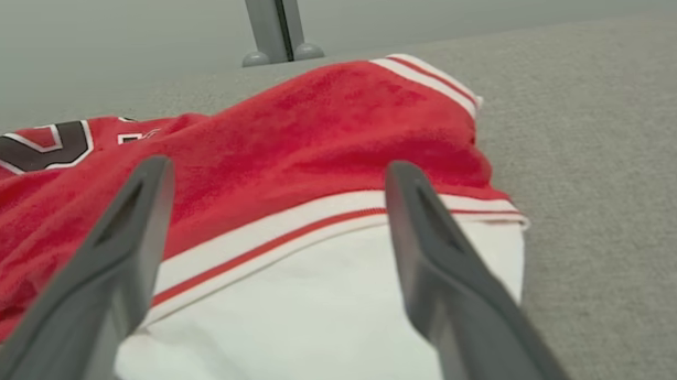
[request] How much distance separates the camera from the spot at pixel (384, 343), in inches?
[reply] 6.5 in.
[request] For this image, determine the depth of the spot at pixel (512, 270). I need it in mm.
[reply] 181 mm.
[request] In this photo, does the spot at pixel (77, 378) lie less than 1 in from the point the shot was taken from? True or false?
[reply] False.
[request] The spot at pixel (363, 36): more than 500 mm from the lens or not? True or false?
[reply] True.
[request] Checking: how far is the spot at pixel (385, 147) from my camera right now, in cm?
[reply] 21.1 cm.
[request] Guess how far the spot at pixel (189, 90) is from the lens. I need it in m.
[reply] 0.384 m.
